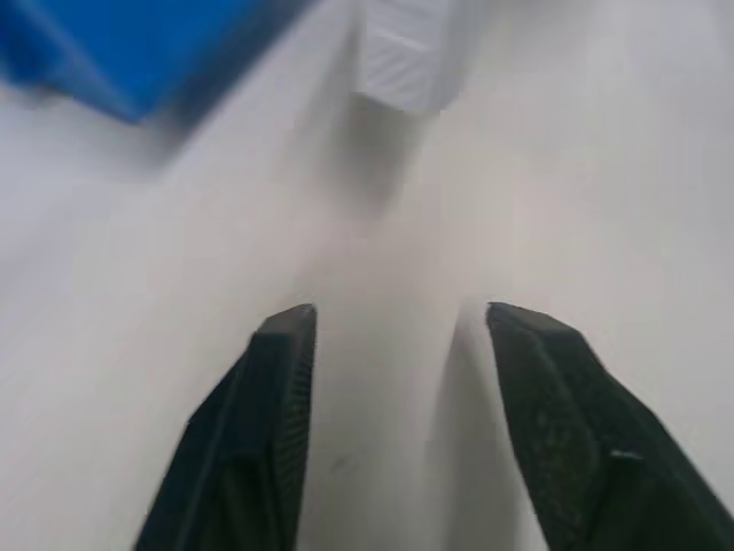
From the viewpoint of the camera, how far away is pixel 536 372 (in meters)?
0.07

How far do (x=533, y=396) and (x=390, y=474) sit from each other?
0.122 ft

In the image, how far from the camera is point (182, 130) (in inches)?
5.69

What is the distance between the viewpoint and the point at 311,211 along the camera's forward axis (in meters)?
0.13

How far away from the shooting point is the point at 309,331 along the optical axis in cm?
9.5

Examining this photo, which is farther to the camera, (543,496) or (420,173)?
(420,173)

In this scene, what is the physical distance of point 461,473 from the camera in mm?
97

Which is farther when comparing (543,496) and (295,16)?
(295,16)

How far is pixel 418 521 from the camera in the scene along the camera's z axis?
91 mm

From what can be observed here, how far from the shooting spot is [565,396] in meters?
0.06

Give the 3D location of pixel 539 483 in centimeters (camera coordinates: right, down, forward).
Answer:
(2.9, 3.4, 7.5)

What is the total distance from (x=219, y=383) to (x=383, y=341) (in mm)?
48

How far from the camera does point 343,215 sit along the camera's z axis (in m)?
0.13

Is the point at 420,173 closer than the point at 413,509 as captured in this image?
No

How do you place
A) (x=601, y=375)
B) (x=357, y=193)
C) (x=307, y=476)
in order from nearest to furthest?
(x=601, y=375) → (x=307, y=476) → (x=357, y=193)

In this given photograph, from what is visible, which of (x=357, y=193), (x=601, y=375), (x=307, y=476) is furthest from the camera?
(x=357, y=193)

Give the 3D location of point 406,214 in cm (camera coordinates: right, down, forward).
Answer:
(1.1, -1.8, 13.2)

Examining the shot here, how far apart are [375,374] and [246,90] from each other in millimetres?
109

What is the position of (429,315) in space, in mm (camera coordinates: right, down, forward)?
(16, 10, 115)

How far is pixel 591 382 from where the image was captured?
0.216 feet

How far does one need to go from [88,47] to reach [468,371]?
11.3 cm

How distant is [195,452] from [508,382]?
5.9 cm
